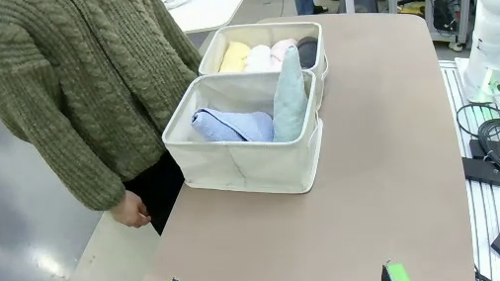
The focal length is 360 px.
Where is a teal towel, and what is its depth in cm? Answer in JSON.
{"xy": [290, 100], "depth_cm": 67.5}
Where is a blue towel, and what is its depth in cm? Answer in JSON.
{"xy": [217, 126], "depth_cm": 64.4}
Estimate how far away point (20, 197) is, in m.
2.338
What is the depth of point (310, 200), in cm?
68.3
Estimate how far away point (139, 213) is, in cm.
76.1
